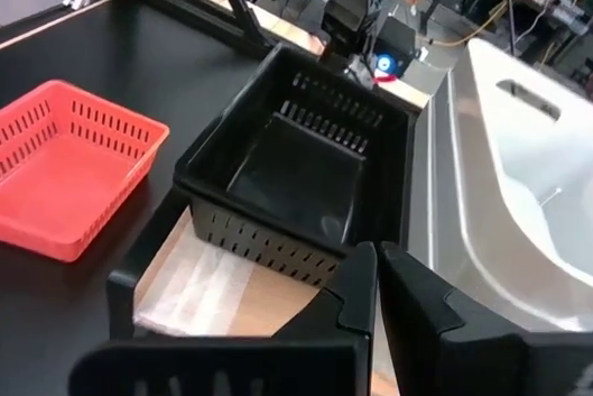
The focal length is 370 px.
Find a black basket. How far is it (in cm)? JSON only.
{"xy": [293, 168], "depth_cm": 26.7}
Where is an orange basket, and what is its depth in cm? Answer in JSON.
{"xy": [76, 145], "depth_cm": 36.6}
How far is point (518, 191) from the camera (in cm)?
31.5
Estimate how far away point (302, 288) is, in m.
0.21
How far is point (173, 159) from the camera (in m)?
0.41
